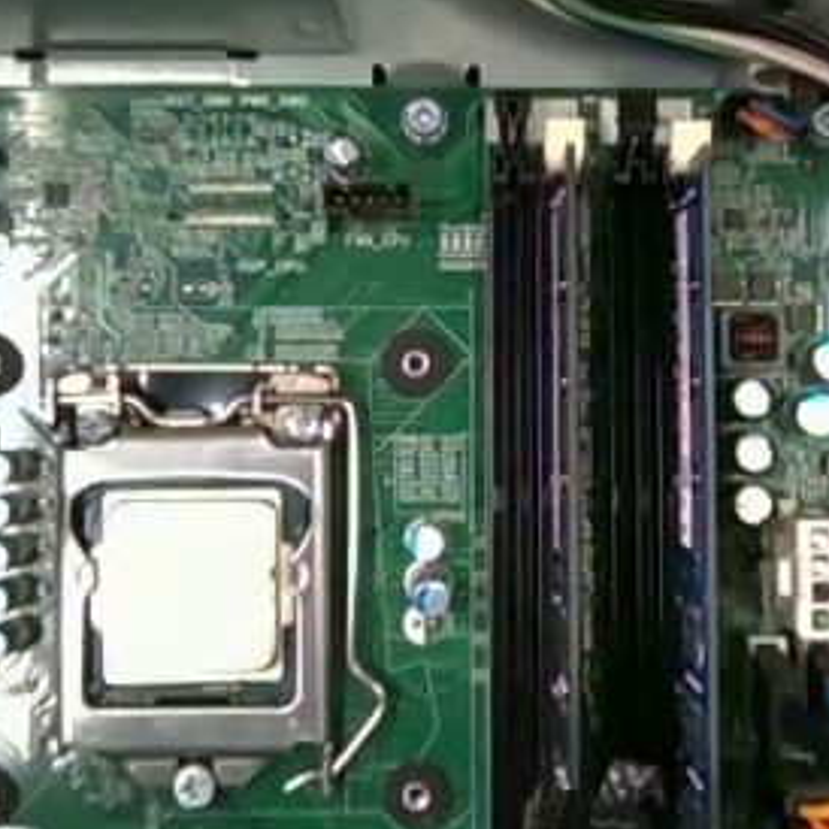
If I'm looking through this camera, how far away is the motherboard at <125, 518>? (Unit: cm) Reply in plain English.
The motherboard at <125, 518> is at a depth of 20.3 cm.
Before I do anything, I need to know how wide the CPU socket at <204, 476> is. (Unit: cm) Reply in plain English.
The physical width of the CPU socket at <204, 476> comes out to 4.8 cm.
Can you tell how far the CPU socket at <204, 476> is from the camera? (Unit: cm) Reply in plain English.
The CPU socket at <204, 476> sits 20.5 cm from the camera.
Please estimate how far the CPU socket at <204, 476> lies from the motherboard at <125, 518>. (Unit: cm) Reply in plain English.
From the CPU socket at <204, 476> to the motherboard at <125, 518> it is 1.5 cm.
